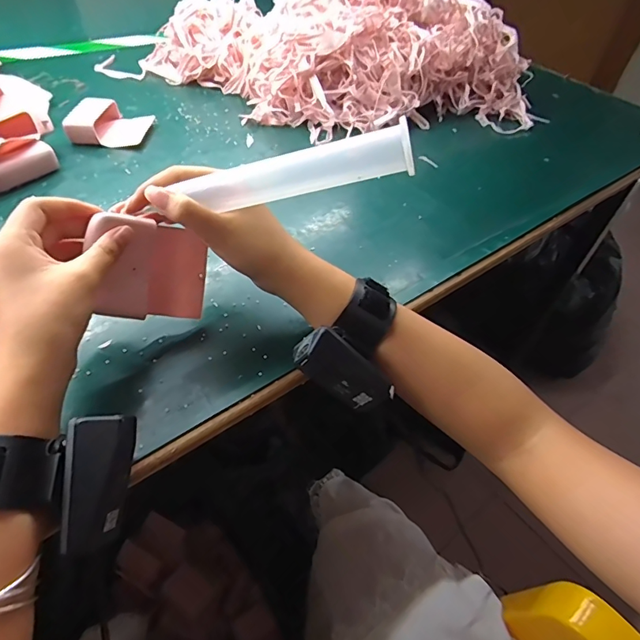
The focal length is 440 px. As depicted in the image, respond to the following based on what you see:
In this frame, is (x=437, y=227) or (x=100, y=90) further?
(x=100, y=90)

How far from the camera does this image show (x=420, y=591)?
0.462 meters

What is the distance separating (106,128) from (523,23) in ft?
8.121

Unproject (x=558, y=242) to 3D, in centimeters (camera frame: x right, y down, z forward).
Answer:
(55.1, -17.9, 102.4)

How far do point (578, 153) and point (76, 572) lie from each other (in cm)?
89.5

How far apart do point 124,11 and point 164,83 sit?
1273 mm

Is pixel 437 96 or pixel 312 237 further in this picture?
pixel 437 96

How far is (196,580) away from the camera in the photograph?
641 mm

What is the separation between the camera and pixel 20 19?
150.2 cm

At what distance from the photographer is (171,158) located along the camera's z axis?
518 millimetres

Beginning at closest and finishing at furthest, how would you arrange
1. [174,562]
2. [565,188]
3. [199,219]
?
1. [199,219]
2. [565,188]
3. [174,562]

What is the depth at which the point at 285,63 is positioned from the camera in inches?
22.45

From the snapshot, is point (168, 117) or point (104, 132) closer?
point (104, 132)

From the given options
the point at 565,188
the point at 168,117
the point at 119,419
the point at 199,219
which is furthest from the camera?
the point at 168,117

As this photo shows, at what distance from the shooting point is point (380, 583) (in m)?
0.472

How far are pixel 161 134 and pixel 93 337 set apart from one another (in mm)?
320

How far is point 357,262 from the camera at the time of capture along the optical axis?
0.428m

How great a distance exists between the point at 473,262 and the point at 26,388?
0.374m

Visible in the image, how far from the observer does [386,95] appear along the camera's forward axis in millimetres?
588

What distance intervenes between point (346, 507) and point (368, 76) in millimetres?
555

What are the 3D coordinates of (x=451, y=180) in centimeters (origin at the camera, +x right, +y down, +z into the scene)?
(15.8, -16.7, 53.2)

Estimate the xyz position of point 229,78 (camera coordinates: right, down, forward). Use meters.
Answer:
(-0.131, -0.348, 0.637)

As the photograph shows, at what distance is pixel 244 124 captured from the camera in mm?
584
